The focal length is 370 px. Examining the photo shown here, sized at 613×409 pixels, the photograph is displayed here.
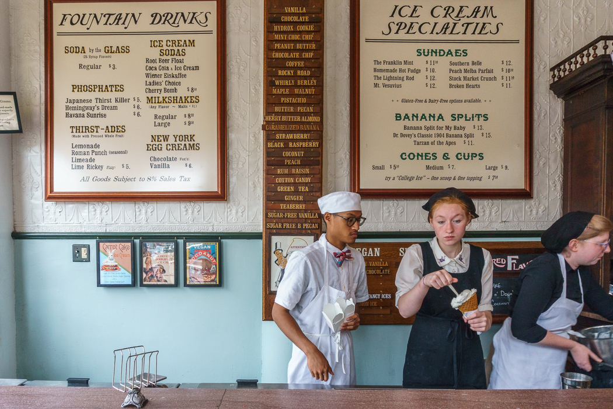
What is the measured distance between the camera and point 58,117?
2.81 m

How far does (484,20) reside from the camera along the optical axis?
2.83m

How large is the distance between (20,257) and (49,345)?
0.71 metres

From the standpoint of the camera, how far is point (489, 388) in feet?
6.80

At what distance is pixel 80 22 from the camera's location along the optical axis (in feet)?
9.21

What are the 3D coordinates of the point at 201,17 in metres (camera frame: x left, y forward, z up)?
(0.80, 2.81, 1.43)

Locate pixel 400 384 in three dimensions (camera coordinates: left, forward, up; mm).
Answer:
(-726, 2840, -1391)

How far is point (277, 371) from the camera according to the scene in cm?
268

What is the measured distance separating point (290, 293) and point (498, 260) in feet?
6.13

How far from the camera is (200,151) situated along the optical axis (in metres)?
2.82

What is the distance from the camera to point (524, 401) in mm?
1122

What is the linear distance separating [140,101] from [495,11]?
9.26ft

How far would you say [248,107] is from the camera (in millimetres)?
2840

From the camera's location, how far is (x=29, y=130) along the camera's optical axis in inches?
111

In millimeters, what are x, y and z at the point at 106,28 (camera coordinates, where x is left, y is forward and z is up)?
(1531, 2807, 1348)

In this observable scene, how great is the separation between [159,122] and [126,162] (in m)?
0.39

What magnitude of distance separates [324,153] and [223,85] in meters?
0.93

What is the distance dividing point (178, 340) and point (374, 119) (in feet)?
7.48
